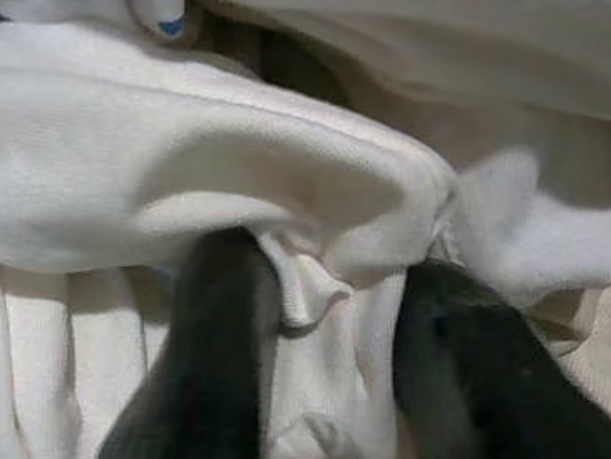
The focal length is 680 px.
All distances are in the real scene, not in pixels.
Now find how far the point at (x=42, y=101) is from the point at (x=345, y=426).
Roughly 6.1 centimeters in a straight line.
Depth estimate for the point at (x=345, y=426), please.
Around 9.5 centimeters.
Give the depth of the point at (x=419, y=29) relative to the camera.
The depth is 8.4 centimeters.
Which sits further from the lens, the point at (x=365, y=91) or the point at (x=216, y=327)?
I'd go with the point at (x=365, y=91).
what is distance of the point at (x=380, y=208) to the camera
Roughly 9.0 centimeters.
So how far away from us is the point at (x=56, y=453) in this picture?
It's about 9.7 centimeters away.
Range to the point at (x=42, y=101)?
It's about 8.9 centimeters away.
